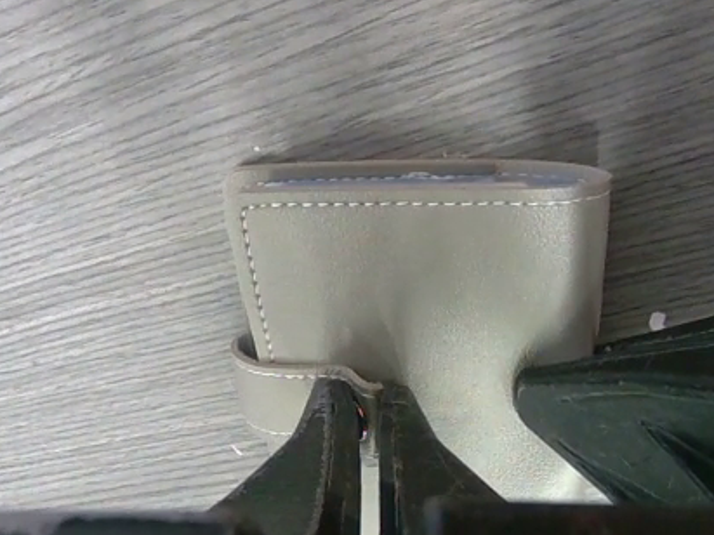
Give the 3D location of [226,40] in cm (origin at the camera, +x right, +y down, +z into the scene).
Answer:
(-2.6, -4.6, 14.3)

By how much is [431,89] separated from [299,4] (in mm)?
31

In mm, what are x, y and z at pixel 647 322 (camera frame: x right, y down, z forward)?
(64, 12, 148)

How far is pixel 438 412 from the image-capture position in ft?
0.496

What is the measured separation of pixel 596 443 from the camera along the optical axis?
5.00 inches

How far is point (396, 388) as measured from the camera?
14.2 cm

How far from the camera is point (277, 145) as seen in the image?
0.491ft

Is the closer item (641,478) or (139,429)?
(641,478)

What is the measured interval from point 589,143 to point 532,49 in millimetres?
22

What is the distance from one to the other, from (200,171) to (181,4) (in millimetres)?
34

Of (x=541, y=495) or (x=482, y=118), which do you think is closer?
(x=482, y=118)

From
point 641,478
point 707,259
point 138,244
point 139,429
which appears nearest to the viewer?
point 641,478

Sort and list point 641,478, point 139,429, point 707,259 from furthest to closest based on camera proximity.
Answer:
1. point 139,429
2. point 707,259
3. point 641,478

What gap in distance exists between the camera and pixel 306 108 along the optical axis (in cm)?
14.5

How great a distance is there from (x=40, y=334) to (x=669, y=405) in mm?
156

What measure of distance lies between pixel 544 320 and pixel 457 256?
23mm

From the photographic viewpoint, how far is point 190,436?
18.9cm

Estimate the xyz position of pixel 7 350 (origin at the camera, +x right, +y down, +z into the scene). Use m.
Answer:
(-0.096, 0.023, 0.189)

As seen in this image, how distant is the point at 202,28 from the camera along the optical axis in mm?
143

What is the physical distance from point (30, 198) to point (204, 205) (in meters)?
0.044

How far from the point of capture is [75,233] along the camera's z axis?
0.555ft

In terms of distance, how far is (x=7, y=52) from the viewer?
0.505ft
